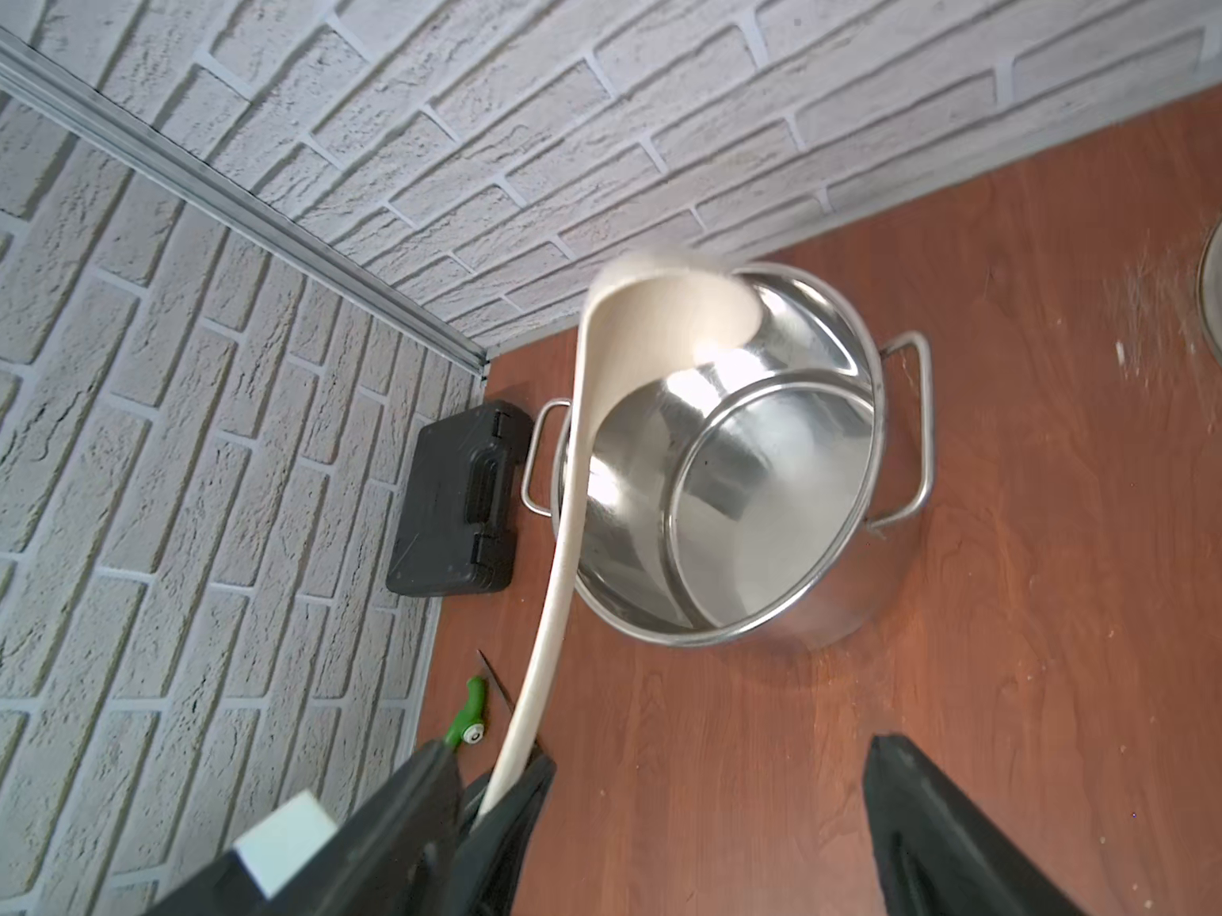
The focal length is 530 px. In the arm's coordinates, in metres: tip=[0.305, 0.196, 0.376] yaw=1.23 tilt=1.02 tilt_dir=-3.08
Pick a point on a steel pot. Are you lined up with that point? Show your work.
Steel pot: at (797, 493)
Spot straight below the gripper: (950, 746)
Error right in the picture ~ -0.089 m
Error up in the picture ~ 0.195 m
Picture right, in the arm's axes = (cos(yaw), sin(yaw)) = (cos(1.23), sin(1.23)) = (0.334, 0.942)
Picture up, in the arm's axes = (-sin(yaw), cos(yaw)) = (-0.942, 0.334)
Move = error right * picture right + error up * picture up = -0.089 * (0.334, 0.942) + 0.195 * (-0.942, 0.334) = (-0.213, -0.019) m
Goal = tip + move = (0.305, 0.196) + (-0.213, -0.019) = (0.092, 0.177) m
Distance to move = sqrt((-0.213)**2 + (-0.019)**2) = 0.214 m
Lined up (within 0.02 m)? 0.214 >= 0.02, so no
